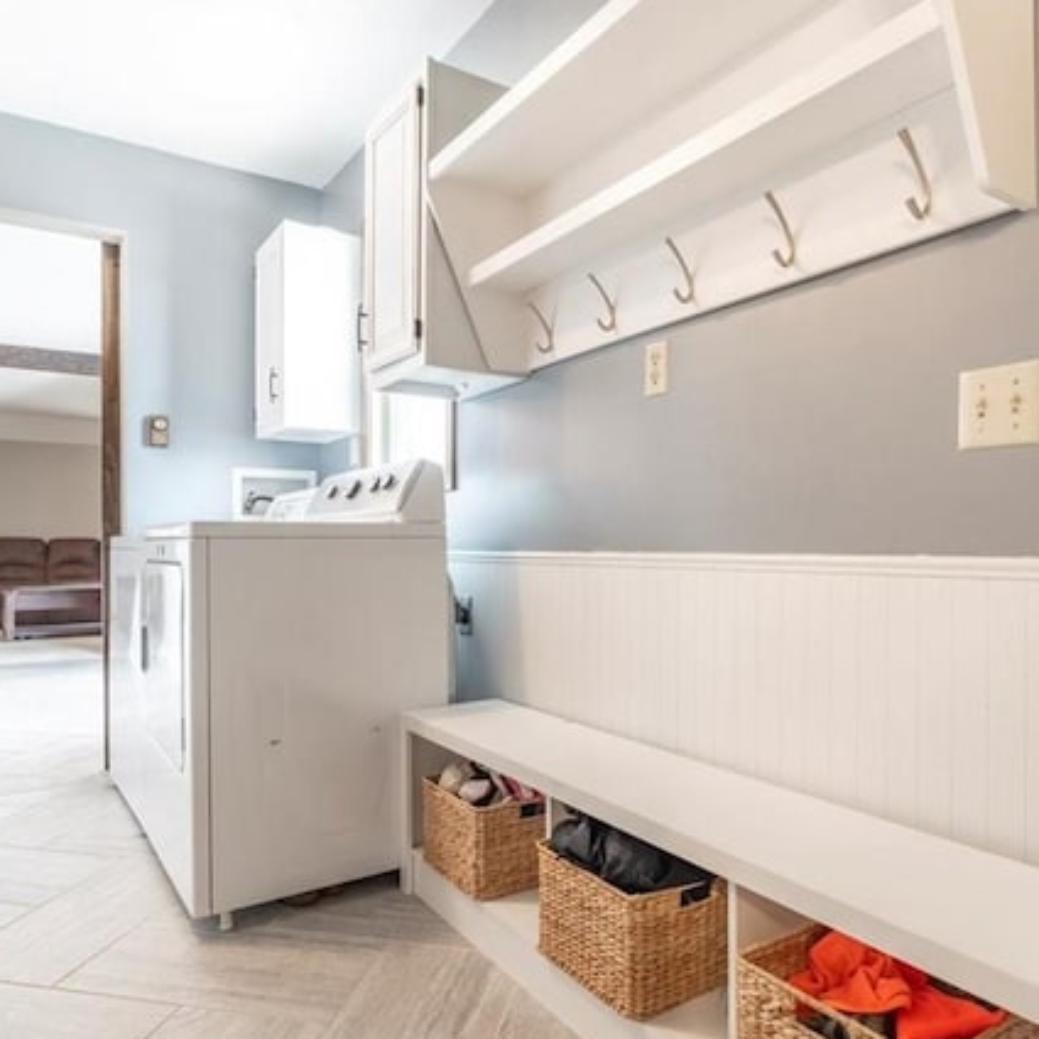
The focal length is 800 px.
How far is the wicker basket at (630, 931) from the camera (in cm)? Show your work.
Opposite edges: (538, 931), (727, 931)
Physical span ~ 31.2 cm
Span in the image = 727 - 538 = 189 px
Depth = focal length * physical span / span in the image = 800 * 31.2 / 189 = 132.1 cm
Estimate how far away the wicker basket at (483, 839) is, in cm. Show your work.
Opposite edges: (421, 839), (544, 839)
Physical span ~ 26.9 cm
Span in the image = 544 - 421 = 123 px
Depth = focal length * physical span / span in the image = 800 * 26.9 / 123 = 175.0 cm
